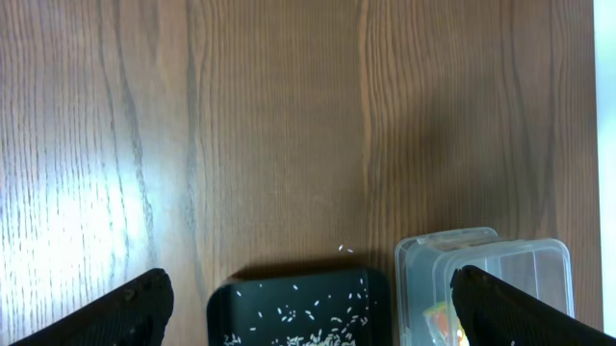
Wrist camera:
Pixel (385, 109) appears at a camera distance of 37.7 cm.
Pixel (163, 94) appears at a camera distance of 32.6 cm.
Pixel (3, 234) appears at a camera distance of 29.8 cm.
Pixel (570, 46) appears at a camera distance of 43.2 cm.
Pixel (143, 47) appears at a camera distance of 32.2 cm.
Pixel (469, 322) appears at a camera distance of 8.8 cm.
